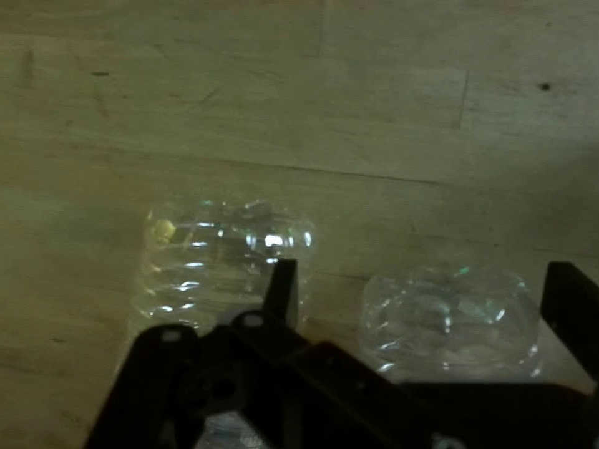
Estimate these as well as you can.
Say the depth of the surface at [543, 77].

It's roughly 17.2 centimetres from the lens.

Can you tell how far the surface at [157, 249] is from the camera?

The camera is 22.5 centimetres from the surface at [157, 249].

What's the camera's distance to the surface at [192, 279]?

Estimated at 22.3 centimetres.

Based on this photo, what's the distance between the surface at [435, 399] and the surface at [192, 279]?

About 15.7 centimetres apart.

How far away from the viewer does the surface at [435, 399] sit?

The surface at [435, 399] sits about 8.7 centimetres away.

